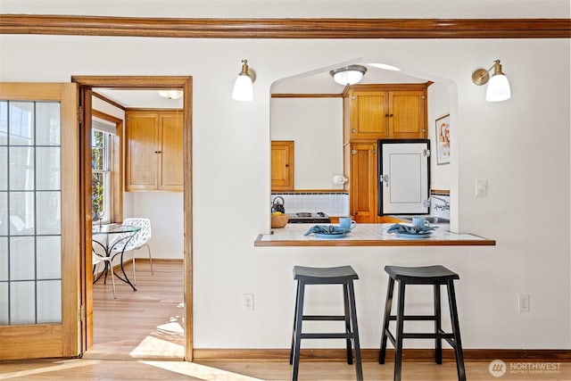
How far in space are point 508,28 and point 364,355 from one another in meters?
2.51

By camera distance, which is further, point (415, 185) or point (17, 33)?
point (415, 185)

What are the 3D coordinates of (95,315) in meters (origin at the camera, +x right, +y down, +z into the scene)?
(-1.83, 1.20, 3.45)

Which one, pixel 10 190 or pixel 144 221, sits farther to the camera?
pixel 144 221

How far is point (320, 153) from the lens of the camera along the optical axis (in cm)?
524

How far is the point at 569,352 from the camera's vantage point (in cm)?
254

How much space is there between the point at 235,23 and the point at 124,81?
2.90 feet

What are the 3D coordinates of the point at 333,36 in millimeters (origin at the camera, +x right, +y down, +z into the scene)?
(342, -1105, 2566)

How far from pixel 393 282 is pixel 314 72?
5.23 ft

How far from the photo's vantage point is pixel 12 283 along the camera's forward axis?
255 centimetres

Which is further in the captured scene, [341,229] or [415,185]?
[415,185]

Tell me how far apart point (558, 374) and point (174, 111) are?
521 centimetres

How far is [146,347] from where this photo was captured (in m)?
2.74

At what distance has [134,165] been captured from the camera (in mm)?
5391

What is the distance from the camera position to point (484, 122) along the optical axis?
8.50 feet

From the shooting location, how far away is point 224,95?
2568 millimetres

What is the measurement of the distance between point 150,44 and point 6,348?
7.70 feet

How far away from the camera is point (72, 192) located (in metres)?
2.51

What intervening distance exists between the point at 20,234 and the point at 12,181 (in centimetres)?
38

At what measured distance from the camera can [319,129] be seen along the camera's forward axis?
5.23m

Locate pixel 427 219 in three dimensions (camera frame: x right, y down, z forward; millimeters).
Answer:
(1577, 326, 3975)
